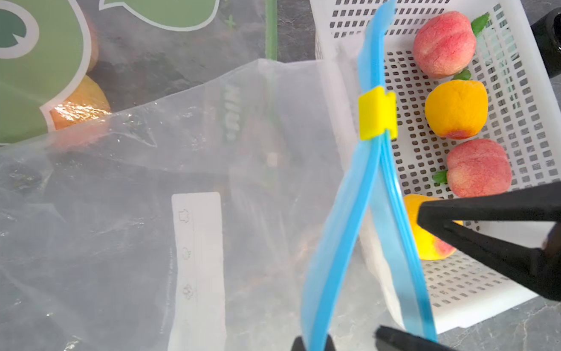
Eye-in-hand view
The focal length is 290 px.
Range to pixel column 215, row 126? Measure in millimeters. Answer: 332
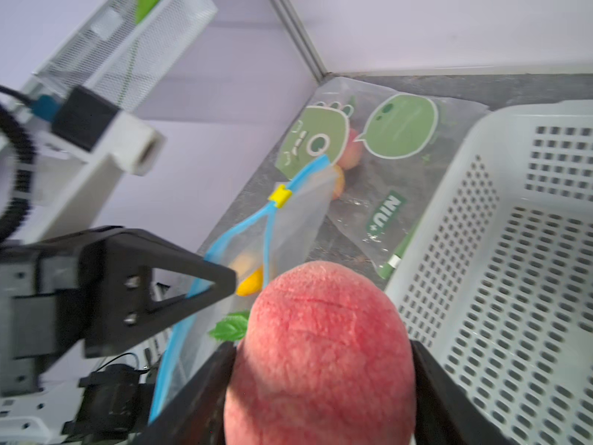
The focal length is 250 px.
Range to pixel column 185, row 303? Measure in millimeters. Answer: 163
